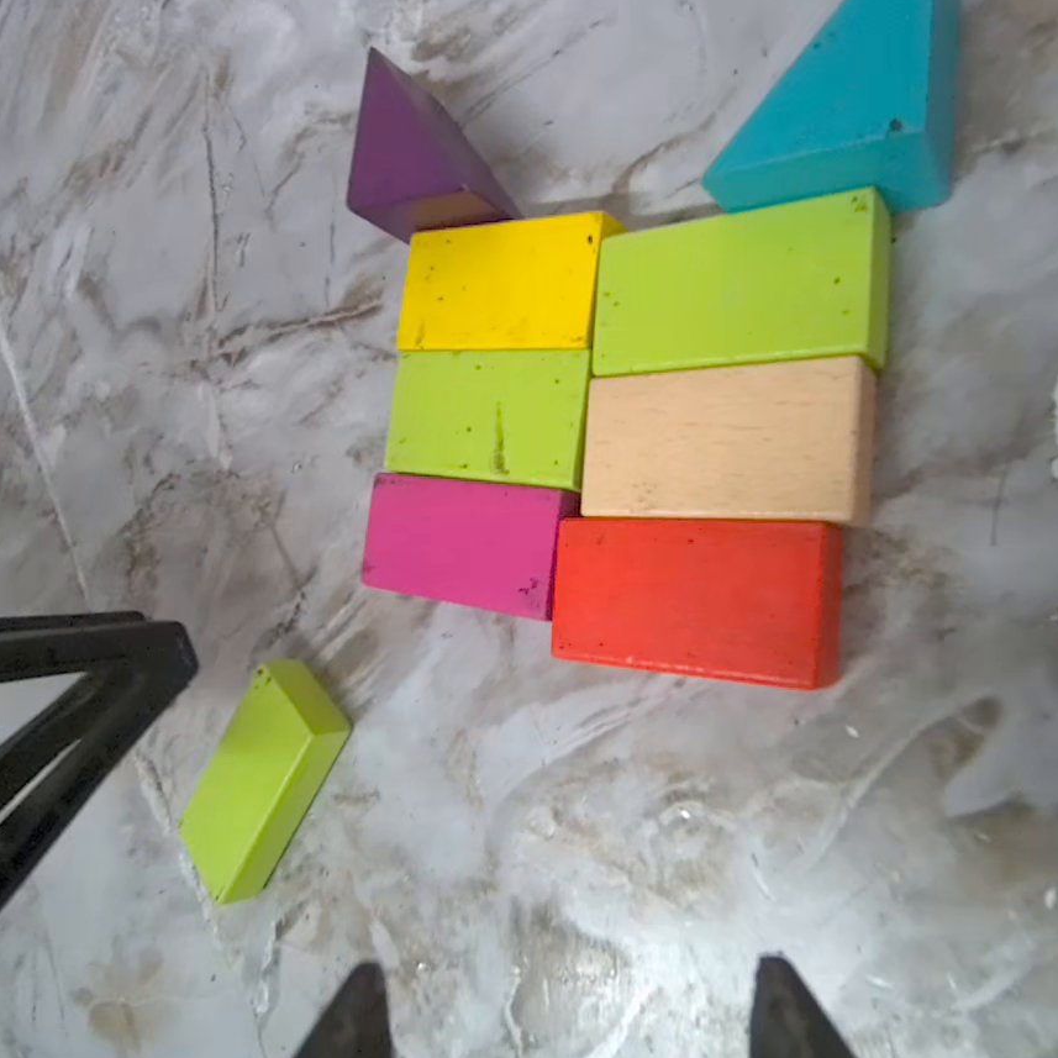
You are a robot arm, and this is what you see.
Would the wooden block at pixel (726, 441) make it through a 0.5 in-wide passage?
No.
